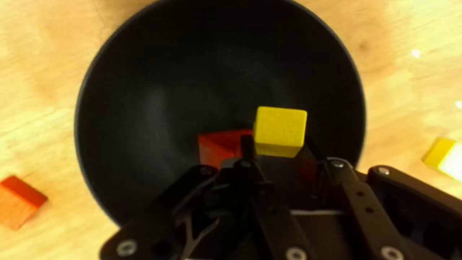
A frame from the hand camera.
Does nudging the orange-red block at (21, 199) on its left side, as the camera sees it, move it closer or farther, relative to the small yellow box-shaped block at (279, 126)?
closer
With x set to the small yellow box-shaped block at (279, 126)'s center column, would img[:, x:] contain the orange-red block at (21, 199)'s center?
no
